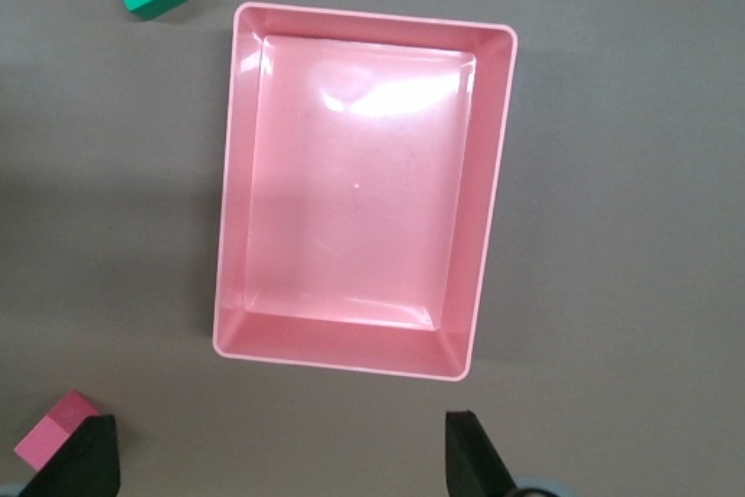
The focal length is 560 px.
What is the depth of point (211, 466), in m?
0.656
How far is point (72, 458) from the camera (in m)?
0.124
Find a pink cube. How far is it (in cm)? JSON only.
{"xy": [61, 422], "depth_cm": 59.7}
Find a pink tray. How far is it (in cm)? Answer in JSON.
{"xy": [368, 117], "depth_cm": 57.7}
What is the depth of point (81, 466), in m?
0.126
